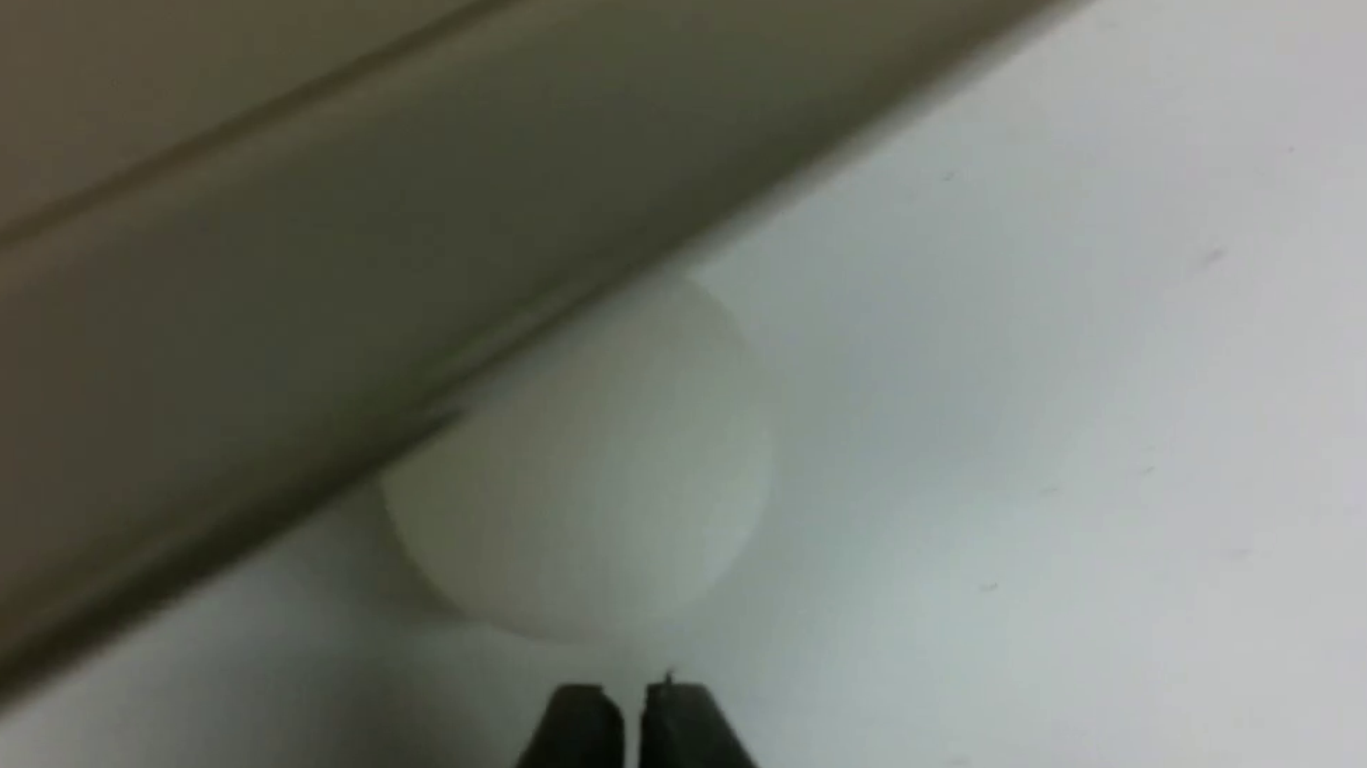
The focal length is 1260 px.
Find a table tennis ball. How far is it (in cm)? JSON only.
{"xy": [580, 501], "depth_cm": 15.3}
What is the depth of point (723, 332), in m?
0.171
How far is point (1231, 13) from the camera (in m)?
0.227
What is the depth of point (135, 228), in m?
0.153
